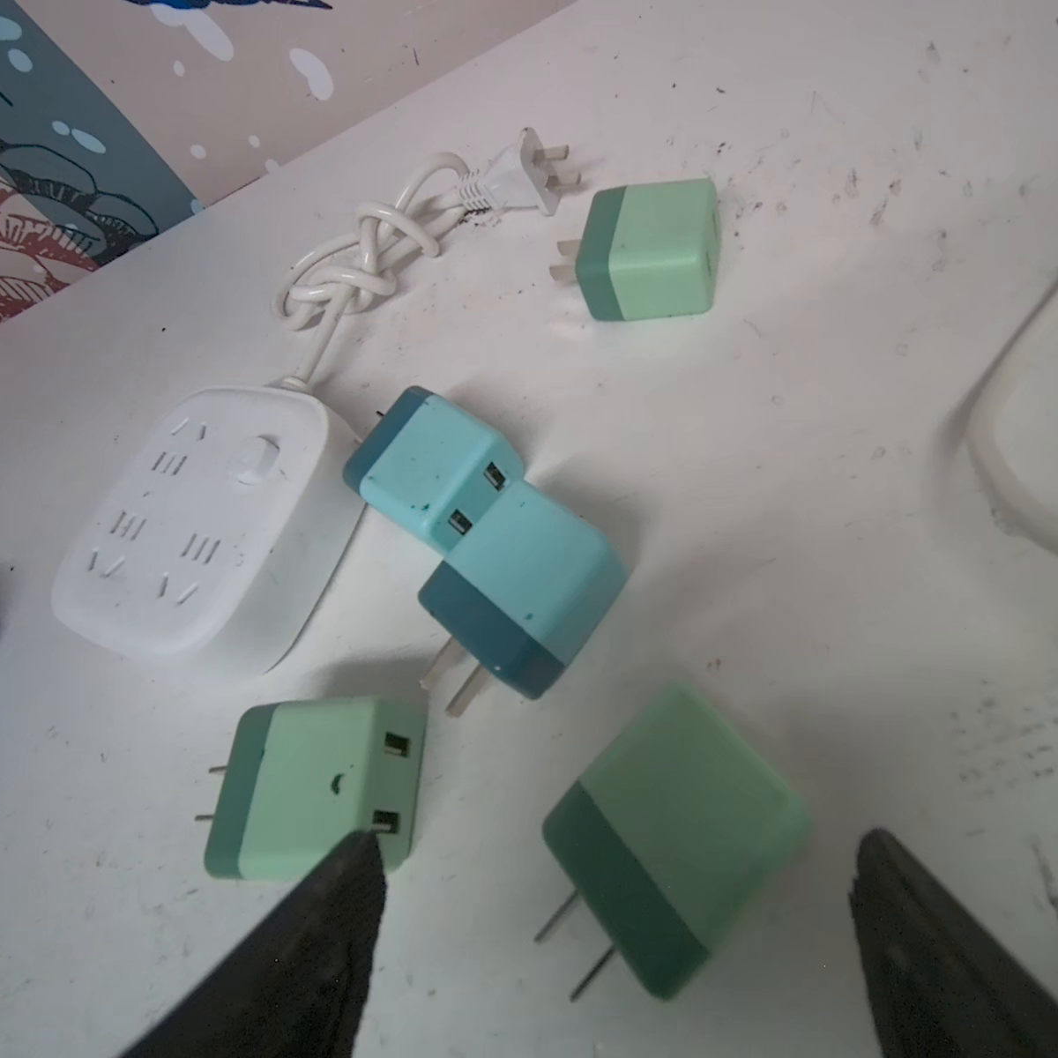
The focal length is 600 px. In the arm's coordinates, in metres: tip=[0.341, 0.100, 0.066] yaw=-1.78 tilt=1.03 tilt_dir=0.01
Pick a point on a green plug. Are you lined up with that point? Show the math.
Green plug: at (675, 844)
Spot straight below the gripper: (666, 863)
Error right in the picture ≈ 0.002 m
Error up in the picture ≈ 0.004 m
Picture right, in the arm's axes = (cos(yaw), sin(yaw)) = (cos(-1.78), sin(-1.78)) = (-0.208, -0.978)
Picture up, in the arm's axes = (-sin(yaw), cos(yaw)) = (0.978, -0.208)
Move = error right × picture right + error up × picture up = 0.002 × (-0.208, -0.978) + 0.004 × (0.978, -0.208) = (0.003, -0.003) m
New position = tip + move = (0.341, 0.100) + (0.003, -0.003) = (0.344, 0.097) m
Distance to move = √(0.003² + (-0.003)²) = 0.004 m
Lined up (within 0.02 m)? 0.004 < 0.02, so yes
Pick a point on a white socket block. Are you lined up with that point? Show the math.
White socket block: at (195, 522)
Spot straight below the gripper: (666, 863)
Error right in the picture ≈ -0.158 m
Error up in the picture ≈ 0.097 m
Picture right, in the arm's axes = (cos(yaw), sin(yaw)) = (cos(-1.78), sin(-1.78)) = (-0.208, -0.978)
Picture up, in the arm's axes = (-sin(yaw), cos(yaw)) = (0.978, -0.208)
Move = error right × picture right + error up × picture up = -0.158 × (-0.208, -0.978) + 0.097 × (0.978, -0.208) = (0.128, 0.134) m
New position = tip + move = (0.341, 0.100) + (0.128, 0.134) = (0.469, 0.234) m
Distance to move = √(0.128² + 0.134²) = 0.185 m
Lined up (within 0.02 m)? 0.185 ≥ 0.02, so no
